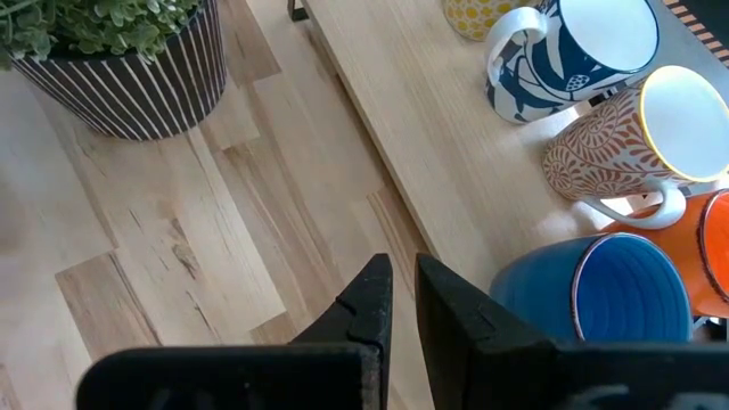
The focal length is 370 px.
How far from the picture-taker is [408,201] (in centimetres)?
30.5

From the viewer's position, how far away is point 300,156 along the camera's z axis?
1.083 feet

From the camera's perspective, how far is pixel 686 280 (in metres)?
0.24

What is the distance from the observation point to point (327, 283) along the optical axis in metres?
0.31

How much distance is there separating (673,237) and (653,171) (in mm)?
48

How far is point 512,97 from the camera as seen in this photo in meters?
0.31

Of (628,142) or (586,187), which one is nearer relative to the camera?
(628,142)

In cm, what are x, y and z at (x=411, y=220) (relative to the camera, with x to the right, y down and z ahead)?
(3.8, 1.3, 34.6)

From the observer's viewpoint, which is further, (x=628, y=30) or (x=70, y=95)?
(x=628, y=30)

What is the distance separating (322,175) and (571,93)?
8.21 inches

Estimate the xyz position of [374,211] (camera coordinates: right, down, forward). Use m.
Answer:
(0.003, 0.005, 0.338)

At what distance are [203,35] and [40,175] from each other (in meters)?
0.17

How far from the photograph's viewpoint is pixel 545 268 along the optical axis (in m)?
0.24

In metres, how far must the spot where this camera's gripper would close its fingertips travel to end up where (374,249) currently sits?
0.22

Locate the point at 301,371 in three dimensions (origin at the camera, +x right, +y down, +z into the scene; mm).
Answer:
(-7, 16, 34)

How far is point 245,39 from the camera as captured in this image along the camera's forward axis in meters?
0.34

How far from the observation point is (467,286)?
0.08m

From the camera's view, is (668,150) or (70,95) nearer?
(70,95)

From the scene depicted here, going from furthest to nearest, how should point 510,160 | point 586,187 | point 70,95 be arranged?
point 510,160
point 586,187
point 70,95

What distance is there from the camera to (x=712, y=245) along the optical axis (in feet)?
0.78

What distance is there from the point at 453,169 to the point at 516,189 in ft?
0.21

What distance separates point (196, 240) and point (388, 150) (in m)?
0.17

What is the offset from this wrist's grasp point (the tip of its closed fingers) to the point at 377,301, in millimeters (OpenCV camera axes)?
(-9, 0, -36)

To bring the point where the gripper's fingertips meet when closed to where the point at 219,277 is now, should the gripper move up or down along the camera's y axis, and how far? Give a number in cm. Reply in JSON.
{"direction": "down", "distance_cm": 3.8}

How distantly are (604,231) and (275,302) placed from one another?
0.962 feet

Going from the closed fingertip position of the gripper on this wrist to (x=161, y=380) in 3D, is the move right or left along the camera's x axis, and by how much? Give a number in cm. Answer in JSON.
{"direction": "left", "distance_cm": 3.0}

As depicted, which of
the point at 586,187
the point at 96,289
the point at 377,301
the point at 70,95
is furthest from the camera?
the point at 586,187
